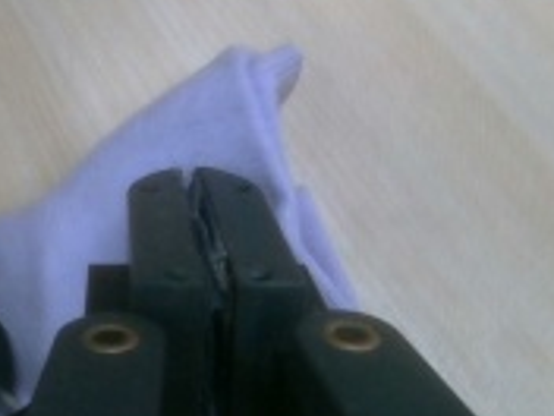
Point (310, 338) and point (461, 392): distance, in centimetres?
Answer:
7.7 cm.
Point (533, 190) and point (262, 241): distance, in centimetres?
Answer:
8.8 cm.
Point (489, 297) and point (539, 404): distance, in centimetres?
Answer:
2.0 cm.
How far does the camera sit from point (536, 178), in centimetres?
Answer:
15.3 cm.
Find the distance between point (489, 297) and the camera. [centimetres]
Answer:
14.3 cm.
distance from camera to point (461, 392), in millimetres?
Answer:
135 mm.
